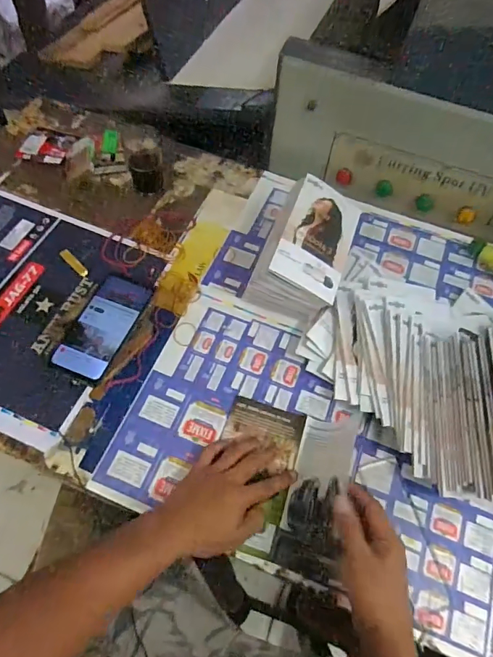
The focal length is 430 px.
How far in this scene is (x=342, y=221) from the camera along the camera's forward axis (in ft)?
2.095

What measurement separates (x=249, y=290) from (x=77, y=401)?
280mm

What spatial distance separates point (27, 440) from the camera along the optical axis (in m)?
0.546

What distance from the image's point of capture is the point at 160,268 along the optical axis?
67.9 centimetres

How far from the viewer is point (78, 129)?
0.814 metres

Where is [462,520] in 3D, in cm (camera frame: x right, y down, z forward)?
(26.2, 23.2, 52.5)

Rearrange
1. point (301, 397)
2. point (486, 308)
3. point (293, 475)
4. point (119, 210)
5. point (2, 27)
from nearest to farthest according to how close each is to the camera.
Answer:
point (293, 475) < point (301, 397) < point (486, 308) < point (119, 210) < point (2, 27)

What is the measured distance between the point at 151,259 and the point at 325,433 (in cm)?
37.4

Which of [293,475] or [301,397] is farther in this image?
[301,397]

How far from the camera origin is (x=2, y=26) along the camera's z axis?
6.118ft

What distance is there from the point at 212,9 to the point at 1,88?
52.28 inches

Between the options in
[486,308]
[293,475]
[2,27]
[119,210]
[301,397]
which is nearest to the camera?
[293,475]

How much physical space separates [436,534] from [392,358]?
21.5cm

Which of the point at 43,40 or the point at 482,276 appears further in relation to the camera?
the point at 43,40

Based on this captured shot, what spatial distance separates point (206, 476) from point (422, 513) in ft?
0.875

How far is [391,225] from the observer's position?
754mm

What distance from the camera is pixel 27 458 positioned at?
1.763 ft

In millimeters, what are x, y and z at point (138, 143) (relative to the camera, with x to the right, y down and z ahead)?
(-201, -343, 803)

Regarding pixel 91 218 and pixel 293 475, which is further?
pixel 91 218

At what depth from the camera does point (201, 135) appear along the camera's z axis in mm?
972

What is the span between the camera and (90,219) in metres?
0.719

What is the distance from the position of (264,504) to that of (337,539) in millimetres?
106

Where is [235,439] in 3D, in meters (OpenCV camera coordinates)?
(-0.013, 0.142, 0.554)
